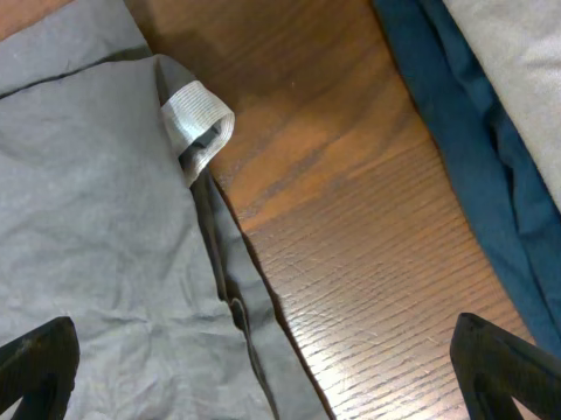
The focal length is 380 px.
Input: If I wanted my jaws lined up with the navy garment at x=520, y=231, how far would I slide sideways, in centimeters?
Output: Right: 13.1 cm
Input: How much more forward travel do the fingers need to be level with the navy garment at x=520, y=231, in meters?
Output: 0.099 m
